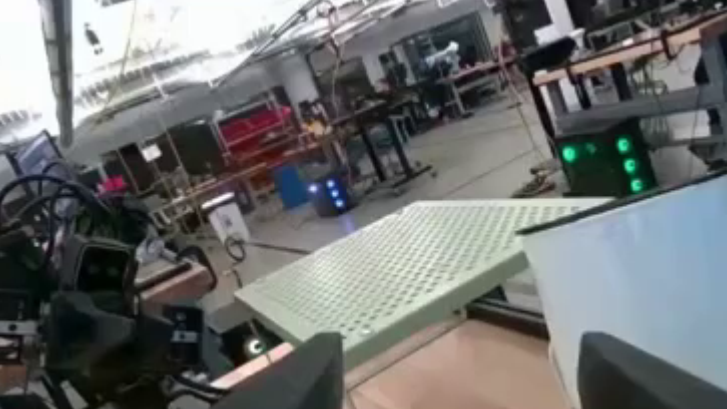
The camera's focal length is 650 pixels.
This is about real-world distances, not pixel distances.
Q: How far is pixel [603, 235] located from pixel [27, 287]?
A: around 0.46 m
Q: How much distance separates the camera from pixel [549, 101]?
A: around 4.03 m
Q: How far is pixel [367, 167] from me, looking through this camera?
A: around 5.45 m
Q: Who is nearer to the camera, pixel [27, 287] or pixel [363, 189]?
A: pixel [27, 287]
